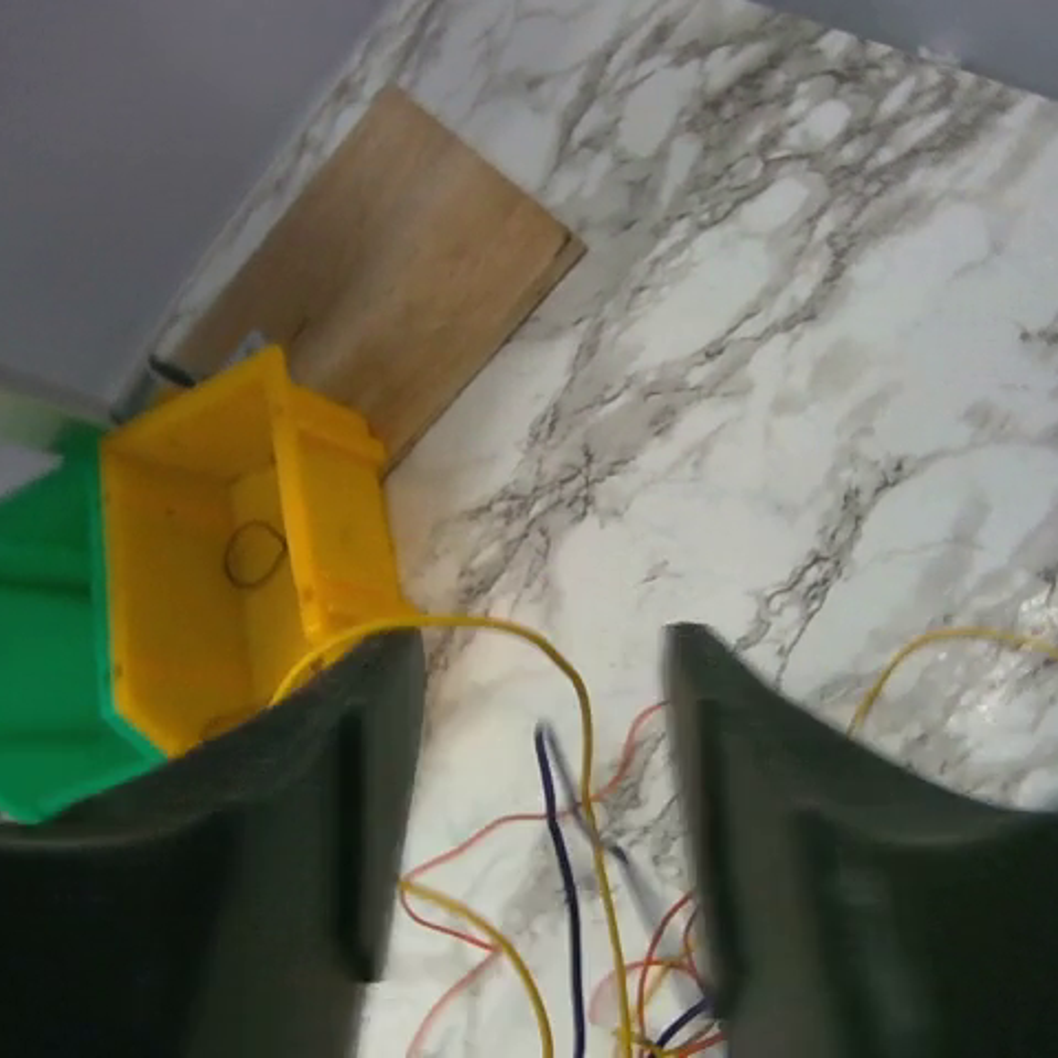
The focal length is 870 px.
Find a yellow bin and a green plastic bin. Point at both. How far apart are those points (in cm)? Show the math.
Yellow bin: at (247, 541), depth: about 48.2 cm
Green plastic bin: at (40, 737), depth: about 46.9 cm
Gap in the image plane: about 15.4 cm
Depth gap = 48.2 - 46.9 = 1.3 cm
Total distance = sqrt(gap in the image plane^2 + depth gap^2) = sqrt(15.4^2 + 1.3^2) = 15.5 cm
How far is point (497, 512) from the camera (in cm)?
42.5
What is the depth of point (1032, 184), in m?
0.337
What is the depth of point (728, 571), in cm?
35.5
